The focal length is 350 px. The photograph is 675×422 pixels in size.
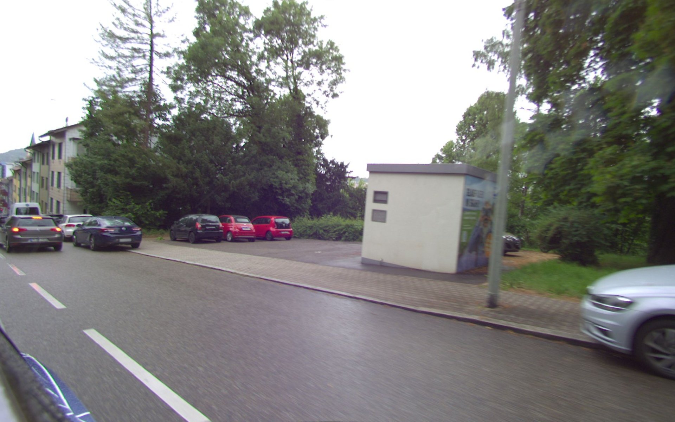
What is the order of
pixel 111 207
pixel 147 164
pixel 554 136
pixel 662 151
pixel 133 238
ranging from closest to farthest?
1. pixel 662 151
2. pixel 554 136
3. pixel 133 238
4. pixel 147 164
5. pixel 111 207

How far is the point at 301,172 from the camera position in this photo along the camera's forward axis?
30746 millimetres

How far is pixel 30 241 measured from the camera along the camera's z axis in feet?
41.8

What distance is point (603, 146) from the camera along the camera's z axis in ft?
36.9

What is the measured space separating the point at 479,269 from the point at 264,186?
18241 millimetres

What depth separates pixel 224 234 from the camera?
64.4 ft

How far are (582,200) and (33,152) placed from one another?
6364cm

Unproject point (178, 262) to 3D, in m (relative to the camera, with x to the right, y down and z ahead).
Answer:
(-5.27, 1.76, 12.02)

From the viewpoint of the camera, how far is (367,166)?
10771 mm

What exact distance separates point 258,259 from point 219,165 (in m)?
16.0

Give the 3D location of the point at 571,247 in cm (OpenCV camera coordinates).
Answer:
(727, 112, 1066)

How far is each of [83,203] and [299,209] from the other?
1789cm

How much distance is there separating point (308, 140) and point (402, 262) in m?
22.9

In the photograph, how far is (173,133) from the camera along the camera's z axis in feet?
75.7

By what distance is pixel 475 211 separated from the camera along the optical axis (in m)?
9.46

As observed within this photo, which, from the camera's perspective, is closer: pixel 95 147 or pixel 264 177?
pixel 264 177

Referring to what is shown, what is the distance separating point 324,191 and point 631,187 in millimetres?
27267

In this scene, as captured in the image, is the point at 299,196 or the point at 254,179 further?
the point at 299,196

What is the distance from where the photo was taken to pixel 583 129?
12393 mm

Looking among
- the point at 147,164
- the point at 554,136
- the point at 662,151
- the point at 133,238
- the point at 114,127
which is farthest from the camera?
the point at 114,127

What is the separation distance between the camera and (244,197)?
2404 centimetres

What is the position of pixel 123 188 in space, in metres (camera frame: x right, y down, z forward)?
(-12.88, -1.26, 21.62)

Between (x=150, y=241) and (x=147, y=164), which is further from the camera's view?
(x=147, y=164)
